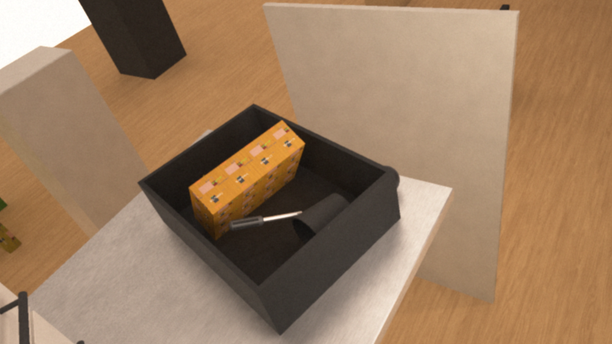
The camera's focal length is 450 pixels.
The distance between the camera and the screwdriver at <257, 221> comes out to seventy-seven centimetres.
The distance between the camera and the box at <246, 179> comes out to seventy-nine centimetres.
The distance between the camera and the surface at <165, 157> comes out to two hundred eighty-four centimetres.
